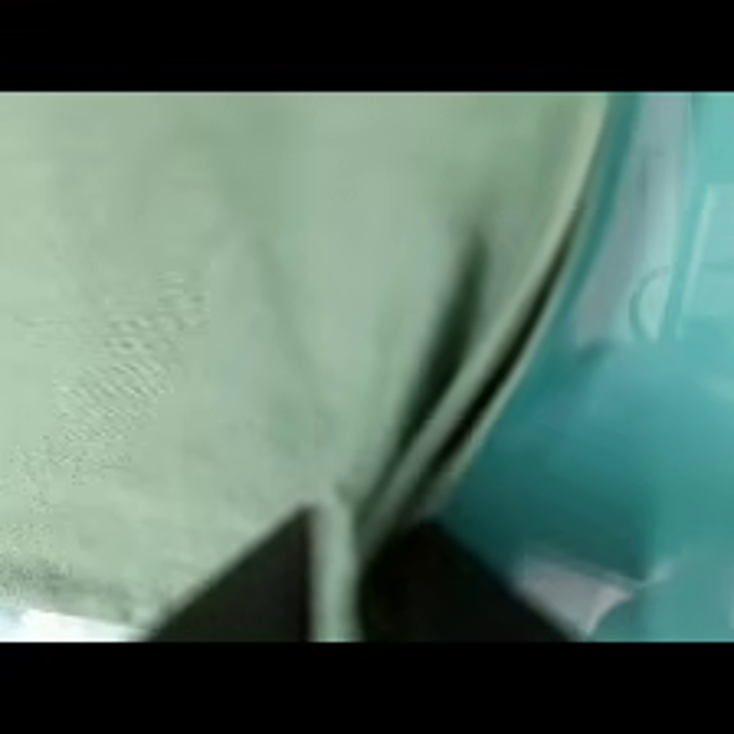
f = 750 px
> Find the depth of point column 224, row 617.
4.4 inches
> What's the depth of point column 558, row 594 in this frame?
5.4 inches
> Work out how far point column 558, row 594 is from point column 224, row 617.
2.5 inches
